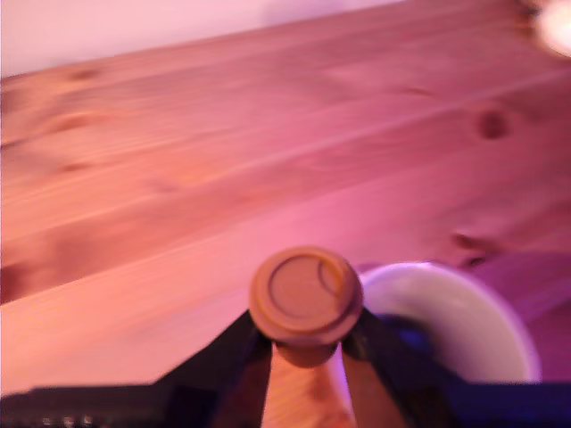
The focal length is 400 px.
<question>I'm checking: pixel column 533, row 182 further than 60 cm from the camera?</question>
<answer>No.</answer>
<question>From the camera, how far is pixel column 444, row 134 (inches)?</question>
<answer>Estimated at 14.1 in.</answer>
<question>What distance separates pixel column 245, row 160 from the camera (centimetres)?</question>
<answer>Pixel column 245, row 160 sits about 32.5 cm away.</answer>
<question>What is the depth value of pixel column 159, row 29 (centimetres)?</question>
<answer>Maybe 39.6 cm.</answer>
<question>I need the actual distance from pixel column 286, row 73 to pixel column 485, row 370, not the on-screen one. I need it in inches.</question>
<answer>About 12.2 in apart.</answer>
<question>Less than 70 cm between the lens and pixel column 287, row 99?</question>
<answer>Yes.</answer>
